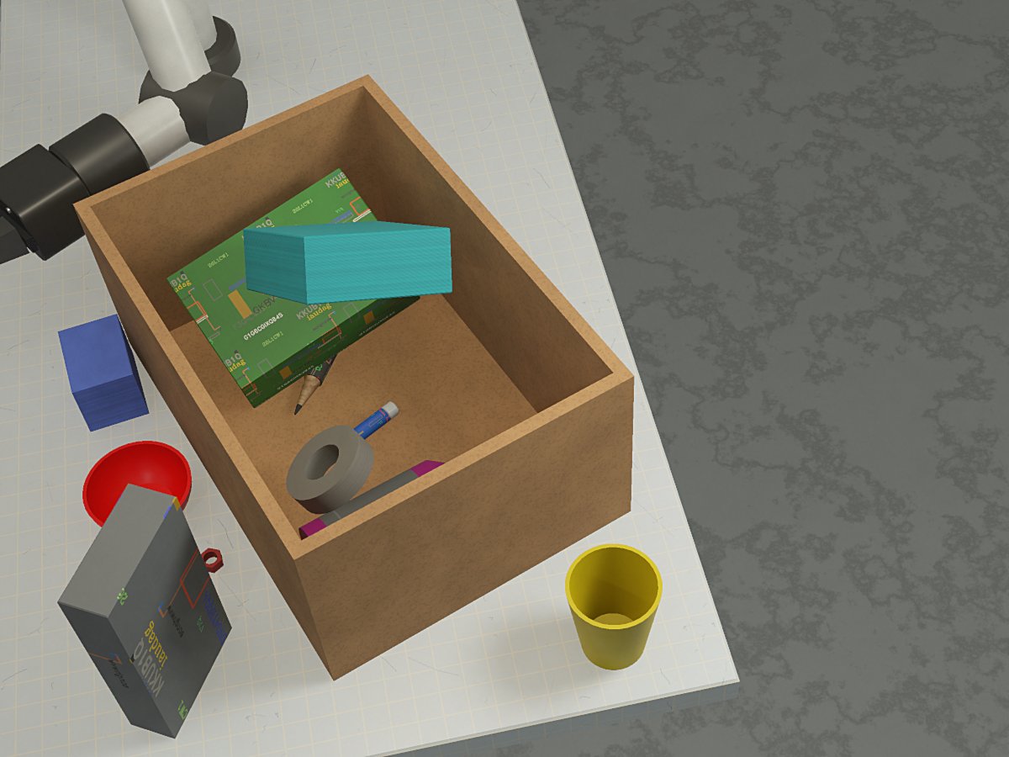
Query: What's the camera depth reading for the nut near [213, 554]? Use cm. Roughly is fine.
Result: 112 cm
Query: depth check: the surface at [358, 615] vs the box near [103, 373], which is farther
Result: The box near [103, 373]
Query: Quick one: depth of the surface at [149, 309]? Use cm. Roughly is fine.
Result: 105 cm
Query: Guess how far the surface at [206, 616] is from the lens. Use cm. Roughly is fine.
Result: 103 cm
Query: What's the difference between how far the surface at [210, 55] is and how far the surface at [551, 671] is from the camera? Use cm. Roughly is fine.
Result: 39 cm
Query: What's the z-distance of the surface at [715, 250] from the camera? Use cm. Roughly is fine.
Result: 227 cm
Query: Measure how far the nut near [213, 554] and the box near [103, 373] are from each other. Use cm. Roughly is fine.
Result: 18 cm
